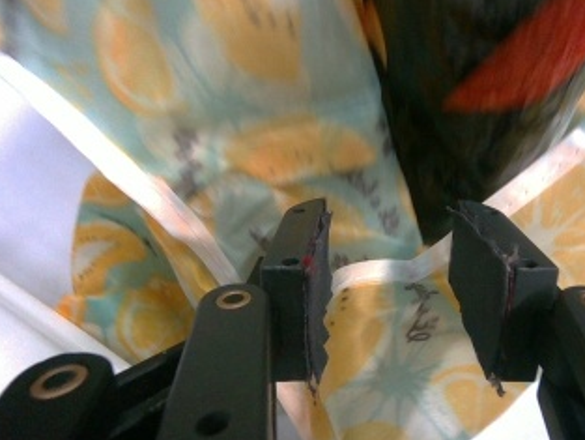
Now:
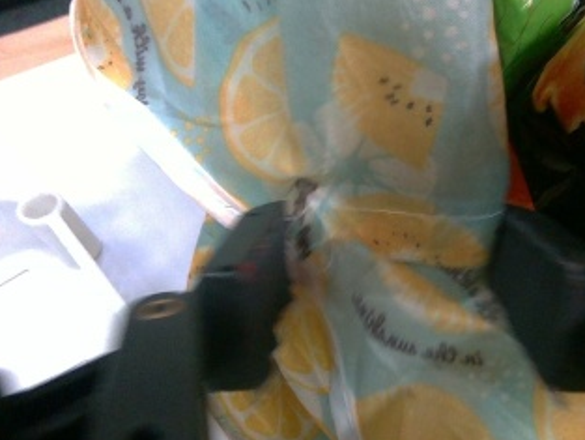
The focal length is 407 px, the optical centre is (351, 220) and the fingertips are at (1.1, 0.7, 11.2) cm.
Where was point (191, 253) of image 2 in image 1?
[71, 235]
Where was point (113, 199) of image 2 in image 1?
out of view
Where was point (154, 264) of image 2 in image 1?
[31, 254]
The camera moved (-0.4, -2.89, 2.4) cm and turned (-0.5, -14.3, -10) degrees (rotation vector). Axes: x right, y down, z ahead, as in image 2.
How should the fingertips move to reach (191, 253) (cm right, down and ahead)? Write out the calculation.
In image 1: (71, 235)
Lens distortion: small
Without the rotation = (71, 235) rotated by (0.5, 14.3, 10) degrees = (202, 195)
Disparity in y = 195 - 253 = -58 px
Pixels from centre = 195 - 220 = -25 px
Depth = (focal length × move down - pixels from centre × move ahead) / disparity = (407 × (-2.89) - (-25) × 2.4) / (-58) = (-1176.23 - (-60)) / (-58) = -1116.23 / (-58) = 19.2 cm
Right of the camera = (x - centre x) × depth / focal length = (191 - 351) × 19.2 / 407 = -7.5 cm
Down from the camera = (y - centre y) × depth / focal length = (253 - 220) × 19.2 / 407 = 1.6 cm
From the fingertips = (right, down, depth) - fingertips = (-7.5, 1.6, 19.2) - (1.1, 0.7, 11.2) = (-8.6, 0.9, 8.0) cm
Between the fingers? no
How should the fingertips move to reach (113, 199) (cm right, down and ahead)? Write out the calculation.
In image 1: out of view, so can't triangulate
Estimated depth ≈ 21.0 cm
Right of the camera = (x - centre x) × depth / focal length = (113 - 351) × 21.0 / 407 = -12.3 cm
Down from the camera = (y - centre y) × depth / focal length = (199 - 220) × 21.0 / 407 = -1.1 cm
From the fingertips = (right, down, depth) - fingertips = (-12.3, -1.1, 21.0) - (1.1, 0.7, 11.2) = (-13.4, -1.8, 9.8) cm
Between the fingers? no
